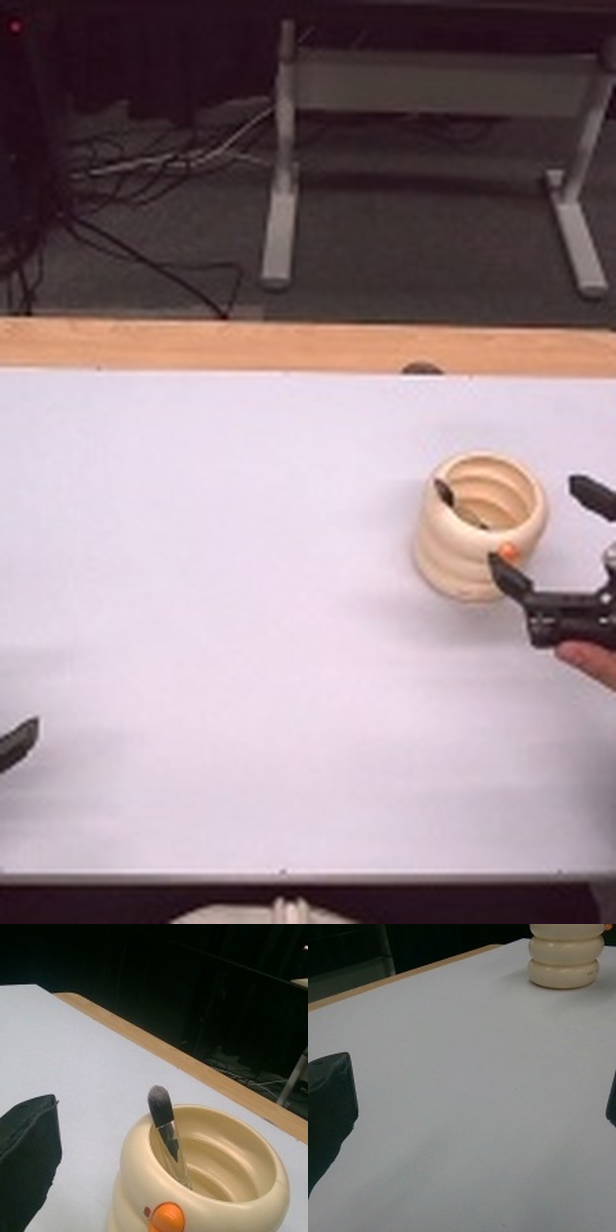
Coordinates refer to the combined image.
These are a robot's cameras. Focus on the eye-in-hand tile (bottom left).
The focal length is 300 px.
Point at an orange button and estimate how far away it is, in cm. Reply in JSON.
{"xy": [168, 1221], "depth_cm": 14.0}
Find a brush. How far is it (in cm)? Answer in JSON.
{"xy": [166, 1130], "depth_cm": 18.4}
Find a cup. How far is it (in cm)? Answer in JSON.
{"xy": [198, 1198], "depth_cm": 14.4}
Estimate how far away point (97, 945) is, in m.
1.434
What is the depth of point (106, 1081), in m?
0.394
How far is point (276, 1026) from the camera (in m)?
1.944
